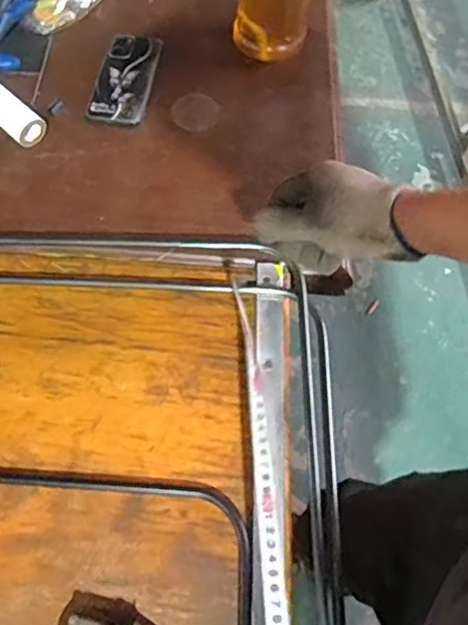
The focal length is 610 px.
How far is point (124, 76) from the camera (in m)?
0.816
